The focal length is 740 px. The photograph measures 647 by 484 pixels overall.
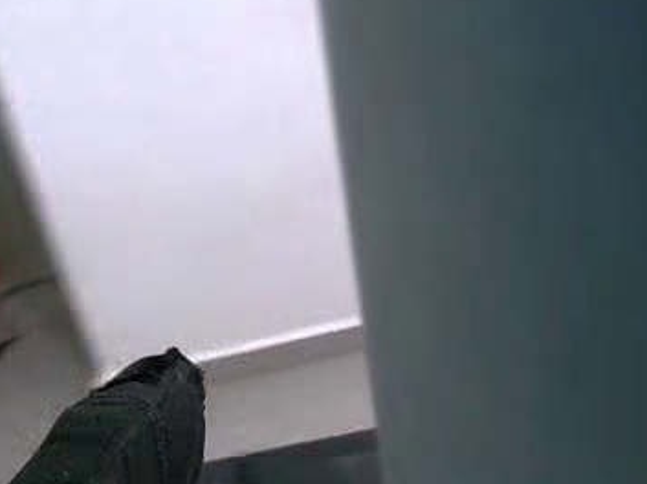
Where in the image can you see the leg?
(600, 310)

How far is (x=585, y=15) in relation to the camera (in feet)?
0.175

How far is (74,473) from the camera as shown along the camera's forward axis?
71 millimetres

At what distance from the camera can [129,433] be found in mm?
79

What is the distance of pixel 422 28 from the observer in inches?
2.39

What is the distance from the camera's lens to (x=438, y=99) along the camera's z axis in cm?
6.1

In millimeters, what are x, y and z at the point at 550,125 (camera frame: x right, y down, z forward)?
(17, -9, 55)

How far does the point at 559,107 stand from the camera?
5.5 centimetres

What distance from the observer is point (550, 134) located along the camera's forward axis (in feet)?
0.182

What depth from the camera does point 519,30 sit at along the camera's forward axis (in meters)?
0.055
